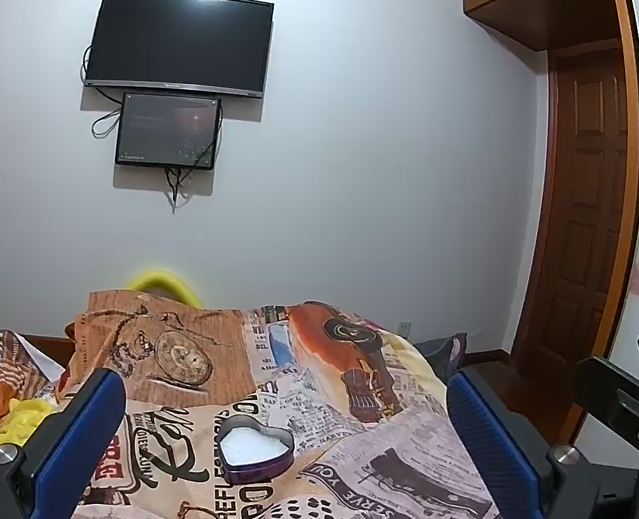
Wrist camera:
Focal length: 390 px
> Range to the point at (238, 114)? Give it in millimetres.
Approximately 1484 mm.
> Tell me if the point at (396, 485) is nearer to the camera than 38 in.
yes
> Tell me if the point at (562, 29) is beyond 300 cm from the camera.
no
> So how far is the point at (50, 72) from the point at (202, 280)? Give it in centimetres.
That's roughly 112.9 cm.
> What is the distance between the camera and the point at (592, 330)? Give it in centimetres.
Close to 164.4 cm.
